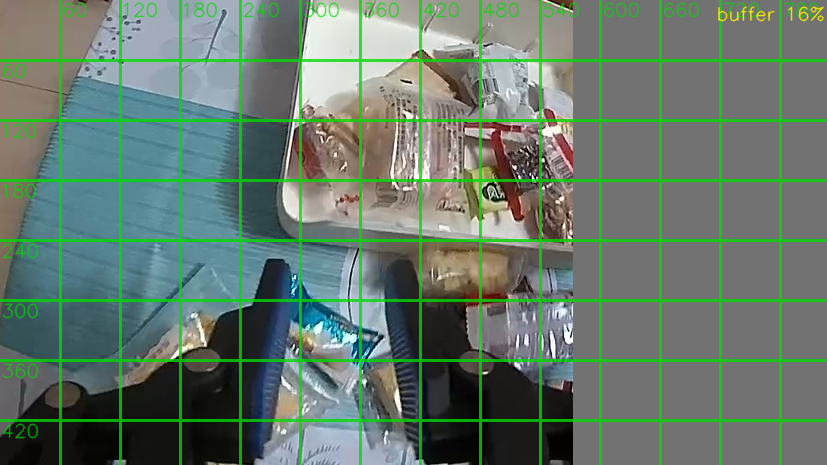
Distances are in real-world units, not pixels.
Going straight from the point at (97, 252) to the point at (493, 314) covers 11.3 inches.
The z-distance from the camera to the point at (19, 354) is 11.9 inches.
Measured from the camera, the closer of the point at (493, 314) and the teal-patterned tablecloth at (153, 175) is the point at (493, 314).
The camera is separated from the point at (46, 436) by 2.7 inches.
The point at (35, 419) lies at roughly 2.8 inches from the camera.
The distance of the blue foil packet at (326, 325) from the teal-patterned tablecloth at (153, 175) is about 6.8 inches.
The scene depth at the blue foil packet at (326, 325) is 12.8 inches.
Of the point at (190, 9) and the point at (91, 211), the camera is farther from the point at (190, 9).
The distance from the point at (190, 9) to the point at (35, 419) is 15.8 inches.
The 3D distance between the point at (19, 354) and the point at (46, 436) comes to 11.4 inches.
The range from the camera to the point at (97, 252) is 13.0 inches.
